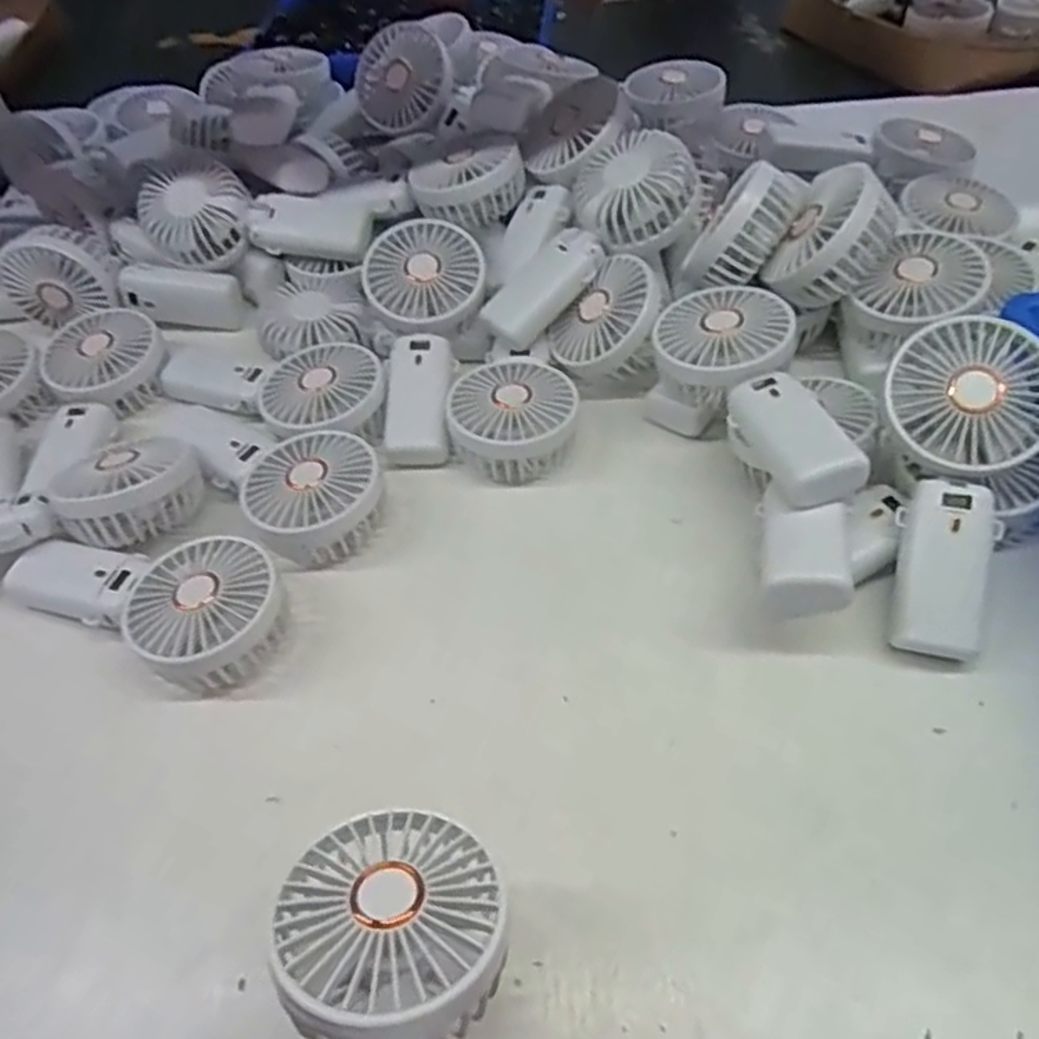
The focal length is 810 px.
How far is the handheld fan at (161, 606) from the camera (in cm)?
48.3
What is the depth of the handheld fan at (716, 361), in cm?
54.9
